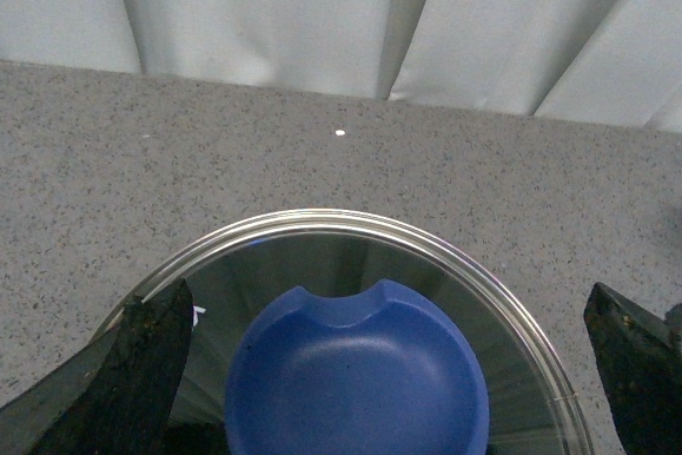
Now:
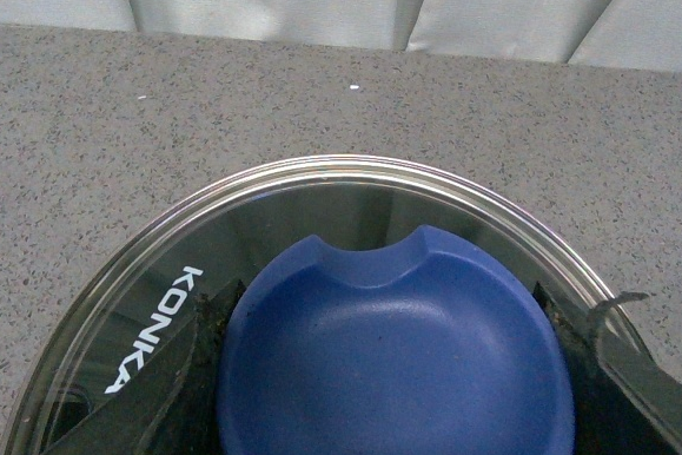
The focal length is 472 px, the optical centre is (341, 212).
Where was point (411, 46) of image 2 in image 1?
[392, 96]
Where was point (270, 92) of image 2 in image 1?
[263, 135]
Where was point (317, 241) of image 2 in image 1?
[302, 290]
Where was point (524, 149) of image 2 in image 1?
[491, 194]
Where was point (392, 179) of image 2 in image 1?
[367, 231]
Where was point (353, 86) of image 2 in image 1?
[339, 132]
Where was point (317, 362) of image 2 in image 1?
[302, 387]
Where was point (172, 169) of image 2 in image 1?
[172, 204]
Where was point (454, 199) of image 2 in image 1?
[418, 250]
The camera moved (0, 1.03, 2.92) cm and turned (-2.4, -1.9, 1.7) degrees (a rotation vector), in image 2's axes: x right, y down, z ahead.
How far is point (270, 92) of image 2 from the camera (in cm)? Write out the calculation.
Same point in image 1: (263, 135)
Lens distortion: small
Corrected for the turn = (263, 135) rotated by (2.4, 1.9, -1.7) degrees = (276, 117)
Disparity in y = 117 - 92 = 25 px
Pixels from centre = 117 - 212 = -95 px
Depth = (focal length * move down - pixels from centre * move ahead) / disparity = (472 * 1.03 - (-95) * 2.92) / 25 = (486.16 - (-277.4)) / 25 = 763.56 / 25 = 30.5 cm
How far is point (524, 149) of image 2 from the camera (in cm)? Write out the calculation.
Same point in image 1: (491, 194)
Lens distortion: small
Corrected for the turn = (491, 194) rotated by (2.4, 1.9, -1.7) degrees = (508, 169)
Disparity in y = 169 - 149 = 20 px
Pixels from centre = 169 - 212 = -43 px
Depth = (focal length * move down - pixels from centre * move ahead) / disparity = (472 * 1.03 - (-43) * 2.92) / 20 = (486.16 - (-125.56)) / 20 = 611.72 / 20 = 30.6 cm
